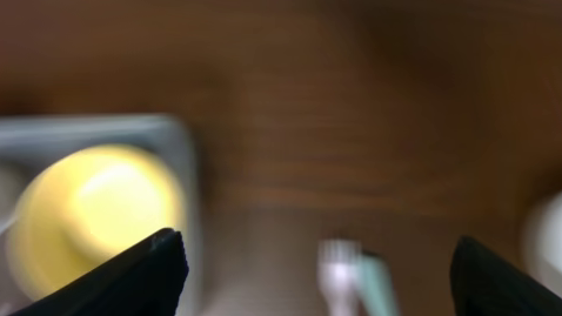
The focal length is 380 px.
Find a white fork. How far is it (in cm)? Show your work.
Pixel: (338, 250)
Opposite edges: (321, 288), (356, 288)
Apparent span = 356 − 321 = 35 px
True span ≈ 3.2 cm
Depth = focal length × true span ÷ apparent span = 380 × 3.2 ÷ 35 = 34.7 cm
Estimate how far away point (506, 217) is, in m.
0.366
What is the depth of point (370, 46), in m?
0.382
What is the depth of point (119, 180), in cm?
29.8
